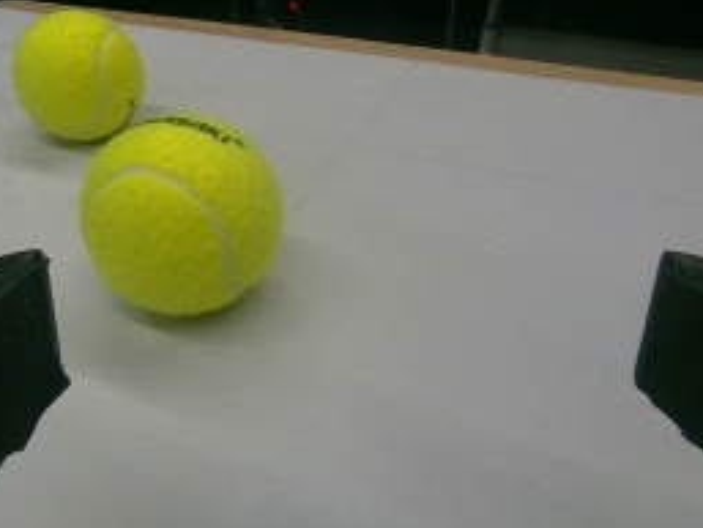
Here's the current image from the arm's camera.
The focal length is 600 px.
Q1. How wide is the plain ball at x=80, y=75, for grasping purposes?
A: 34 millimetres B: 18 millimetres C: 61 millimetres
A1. C

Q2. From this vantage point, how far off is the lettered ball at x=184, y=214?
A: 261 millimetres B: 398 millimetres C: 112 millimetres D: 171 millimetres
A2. D

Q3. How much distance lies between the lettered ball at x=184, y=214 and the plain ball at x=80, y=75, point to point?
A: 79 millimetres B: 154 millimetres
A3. B

